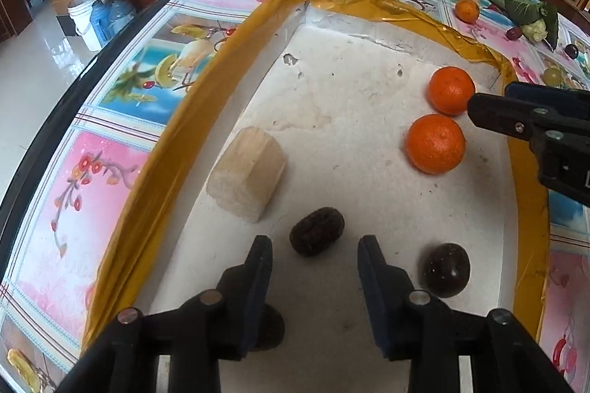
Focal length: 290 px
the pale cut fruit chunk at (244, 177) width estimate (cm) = 3
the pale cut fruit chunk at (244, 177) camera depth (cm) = 12
